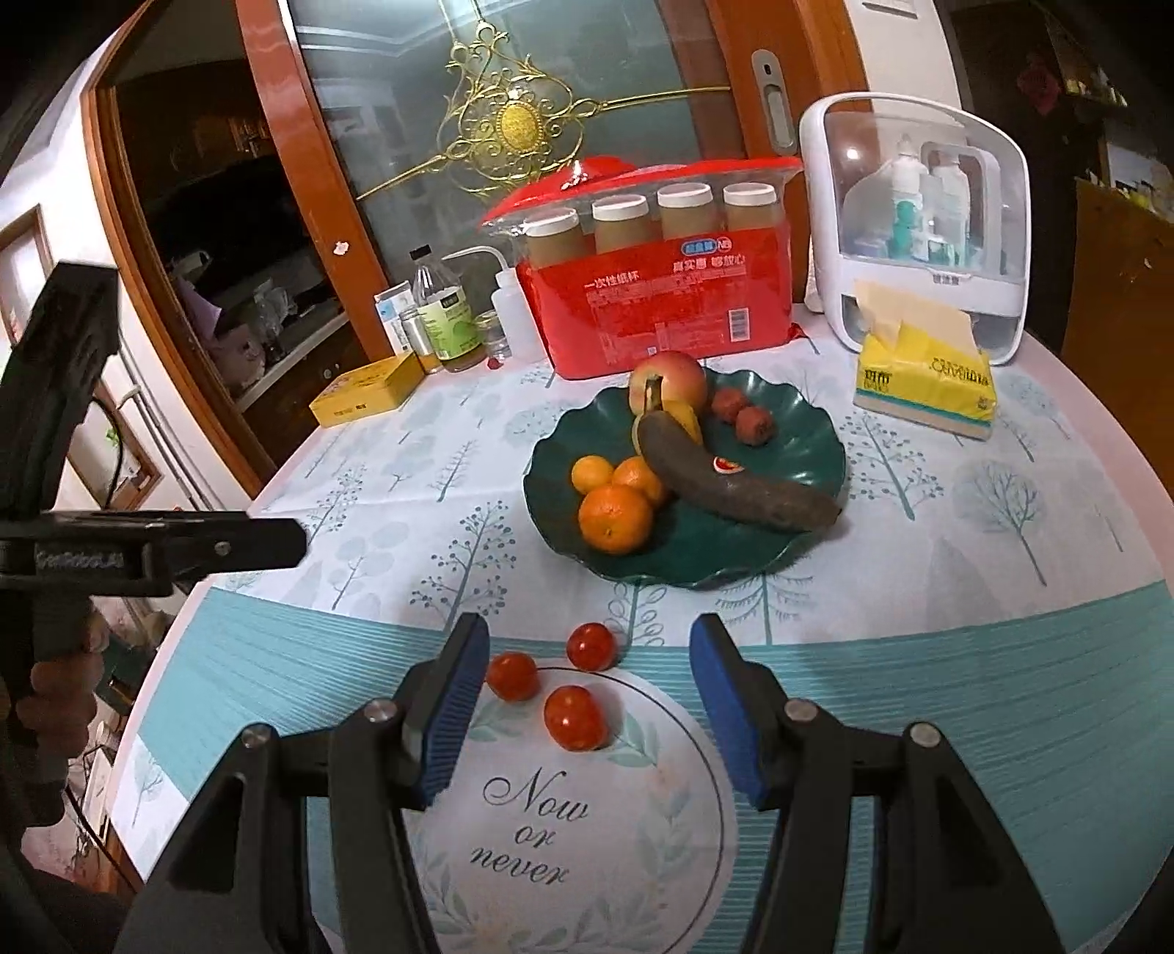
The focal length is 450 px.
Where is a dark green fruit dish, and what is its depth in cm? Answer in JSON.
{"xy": [695, 548], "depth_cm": 28.1}
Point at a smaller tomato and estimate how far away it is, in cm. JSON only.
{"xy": [593, 647], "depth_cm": 23.3}
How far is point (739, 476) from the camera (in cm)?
25.5
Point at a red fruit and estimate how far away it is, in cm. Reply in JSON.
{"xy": [572, 717], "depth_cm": 20.1}
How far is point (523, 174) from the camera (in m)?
0.51
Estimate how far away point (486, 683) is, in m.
0.26
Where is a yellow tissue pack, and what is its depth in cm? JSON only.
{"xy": [923, 369], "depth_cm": 28.5}
